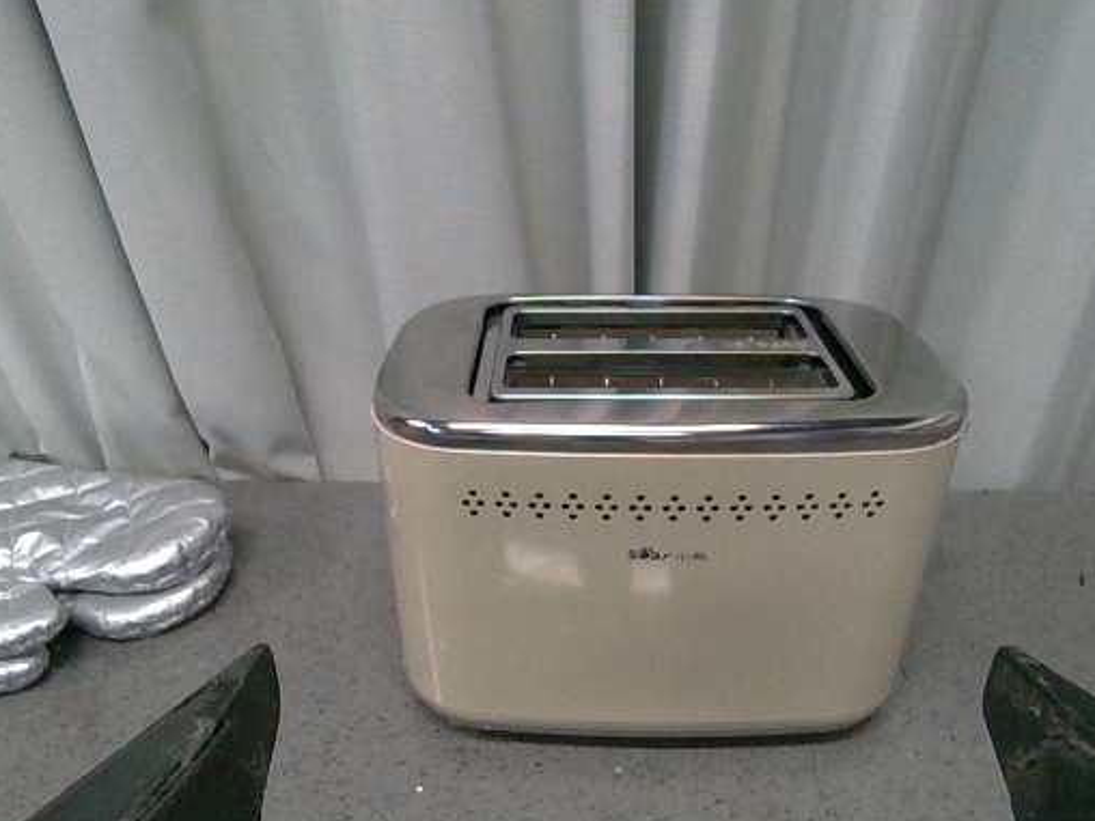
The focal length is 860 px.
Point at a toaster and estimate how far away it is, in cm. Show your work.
Location: (669, 522)
Edges: (386, 517), (938, 517)
Span in the image = 938 - 386 = 552 px
Actual span ~ 23.0 cm
Depth = focal length * actual span / span in the image = 860 * 23.0 / 552 = 35.8 cm
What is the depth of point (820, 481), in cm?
33.4
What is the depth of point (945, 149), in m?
0.566
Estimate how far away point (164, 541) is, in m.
0.497
